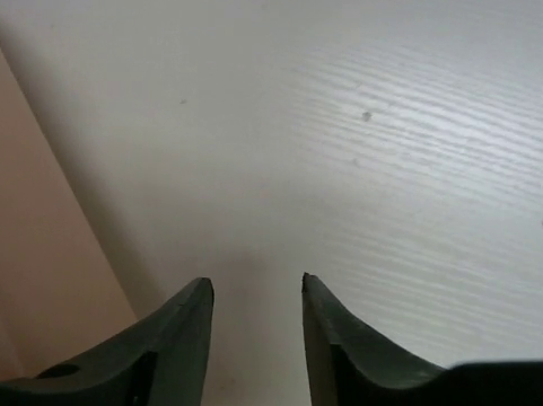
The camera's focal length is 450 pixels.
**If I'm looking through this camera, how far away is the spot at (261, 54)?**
8.3in, roughly.

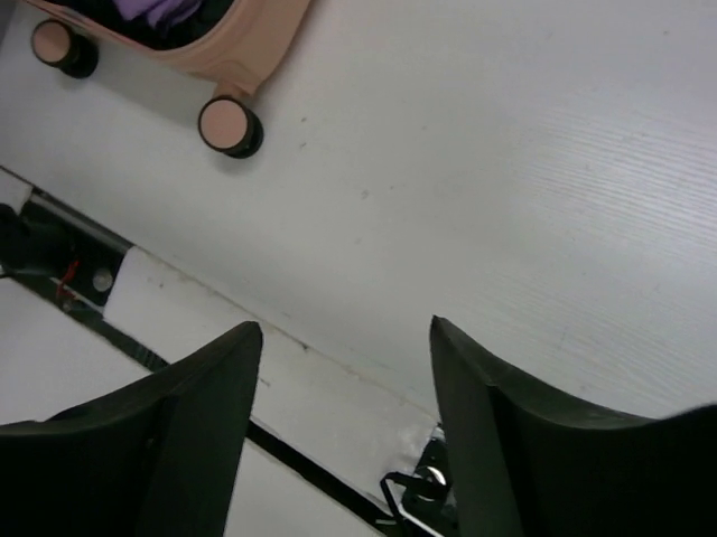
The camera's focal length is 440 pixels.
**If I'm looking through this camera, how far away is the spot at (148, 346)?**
19.9in, roughly.

